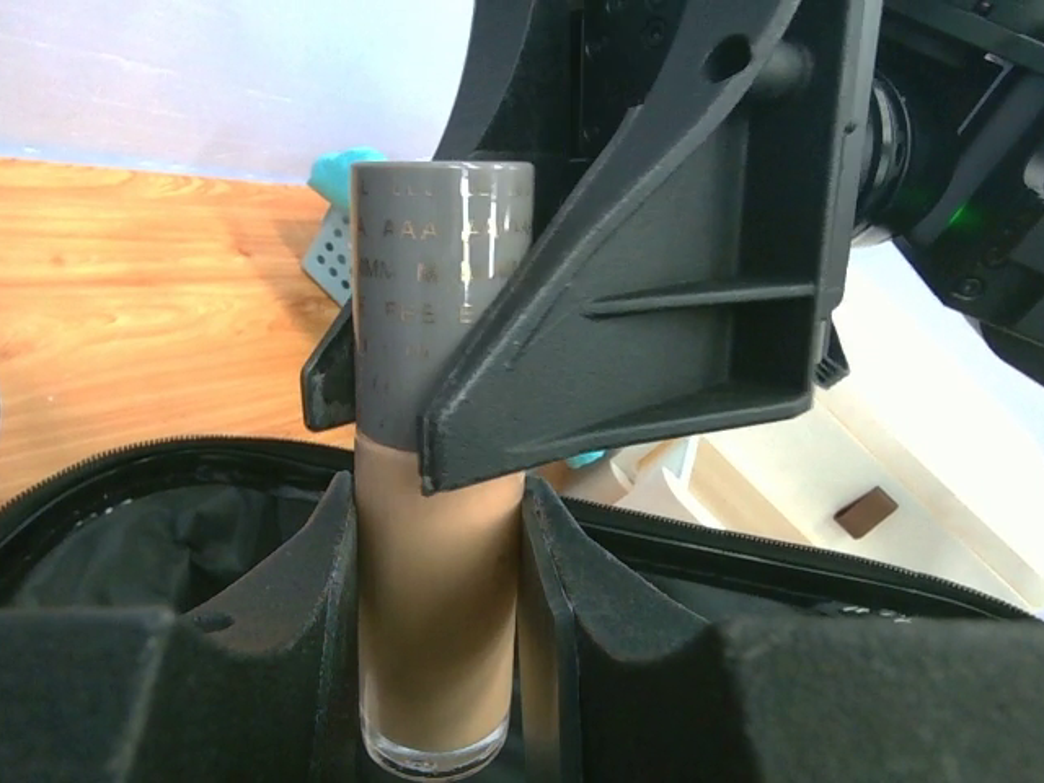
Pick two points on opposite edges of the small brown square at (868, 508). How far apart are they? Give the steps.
Real size: about 3.7 cm
Edges: (844, 529), (887, 493)
Apparent size = sqrt((887 - 844)^2 + (529 - 493)^2) = 56 px
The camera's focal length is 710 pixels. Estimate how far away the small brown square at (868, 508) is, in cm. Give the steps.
Depth = focal length * real size / apparent size = 710 * 3.7 / 56 = 46.9 cm
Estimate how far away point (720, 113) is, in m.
0.113
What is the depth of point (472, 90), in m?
0.154
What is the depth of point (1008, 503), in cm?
50.4
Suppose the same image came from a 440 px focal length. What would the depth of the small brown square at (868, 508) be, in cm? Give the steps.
Depth = focal length * real size / apparent size = 440 * 3.7 / 56 = 29.1 cm
